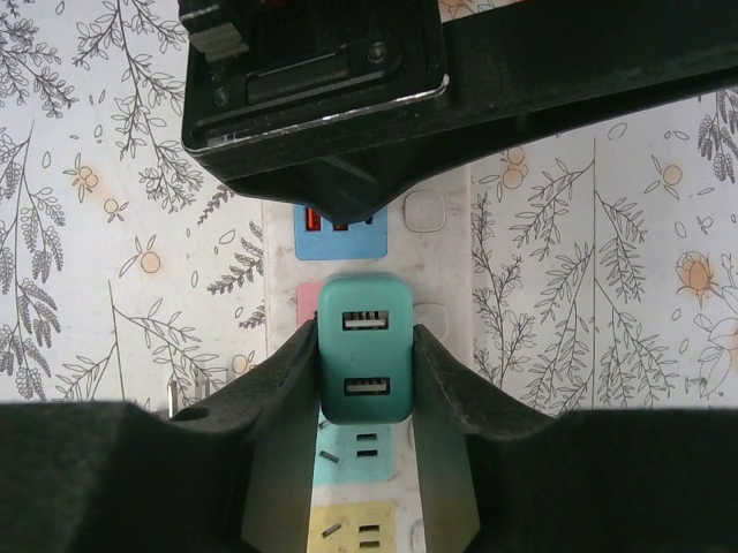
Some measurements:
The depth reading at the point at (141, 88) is 18.6 centimeters.
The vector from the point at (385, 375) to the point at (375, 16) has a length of 8.5 centimeters.
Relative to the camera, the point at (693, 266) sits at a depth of 21.3 centimeters.
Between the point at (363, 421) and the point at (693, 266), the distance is 18.3 centimeters.
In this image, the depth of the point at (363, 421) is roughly 12.4 centimeters.
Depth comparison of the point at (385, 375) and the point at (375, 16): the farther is the point at (385, 375).
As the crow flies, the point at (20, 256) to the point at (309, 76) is 17.1 centimeters.
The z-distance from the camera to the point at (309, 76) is 7.9 centimeters.
